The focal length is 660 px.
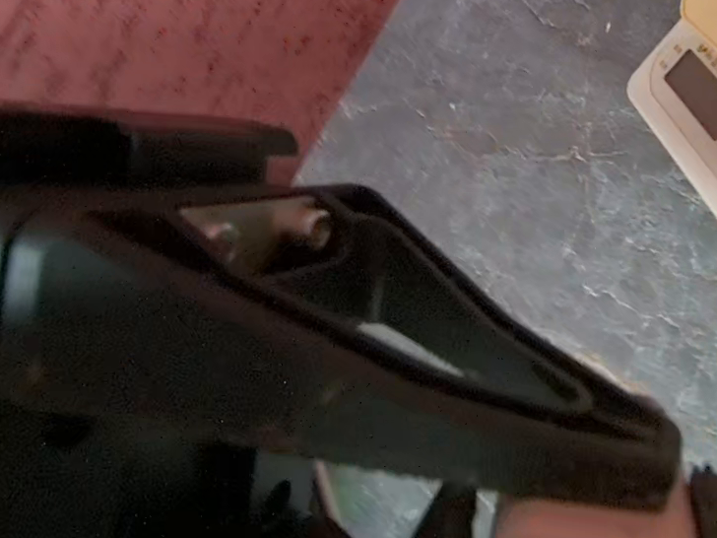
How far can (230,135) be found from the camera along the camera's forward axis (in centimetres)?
13.5

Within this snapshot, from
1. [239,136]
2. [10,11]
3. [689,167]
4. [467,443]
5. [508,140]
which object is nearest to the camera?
[467,443]

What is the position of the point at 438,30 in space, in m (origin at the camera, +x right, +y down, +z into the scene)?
(0.060, -0.172, 0.501)

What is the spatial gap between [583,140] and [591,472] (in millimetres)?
294

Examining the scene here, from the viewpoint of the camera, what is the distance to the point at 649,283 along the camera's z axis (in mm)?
289

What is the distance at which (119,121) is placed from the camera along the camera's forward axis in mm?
116

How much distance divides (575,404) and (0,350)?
2.71 inches

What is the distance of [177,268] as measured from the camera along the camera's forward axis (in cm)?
9.1

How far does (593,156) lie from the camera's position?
33.6 cm

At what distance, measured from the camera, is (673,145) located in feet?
0.890

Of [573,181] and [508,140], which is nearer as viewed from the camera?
[573,181]

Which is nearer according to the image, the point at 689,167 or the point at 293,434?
the point at 293,434

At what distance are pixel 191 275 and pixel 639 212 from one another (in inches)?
10.32

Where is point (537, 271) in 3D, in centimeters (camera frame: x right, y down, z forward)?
(9.6, 0.2, 35.4)

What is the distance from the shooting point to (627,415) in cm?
9.1

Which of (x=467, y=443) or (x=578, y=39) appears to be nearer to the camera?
(x=467, y=443)

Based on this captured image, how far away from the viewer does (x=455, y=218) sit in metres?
0.427

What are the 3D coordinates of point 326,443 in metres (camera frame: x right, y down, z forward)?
(-0.002, 0.019, 0.088)

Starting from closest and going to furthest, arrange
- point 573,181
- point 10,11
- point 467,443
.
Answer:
1. point 467,443
2. point 573,181
3. point 10,11

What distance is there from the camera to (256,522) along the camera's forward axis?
0.485 feet

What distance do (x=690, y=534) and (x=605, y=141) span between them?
283 millimetres

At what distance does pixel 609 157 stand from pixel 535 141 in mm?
61

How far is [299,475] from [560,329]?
8.28 inches
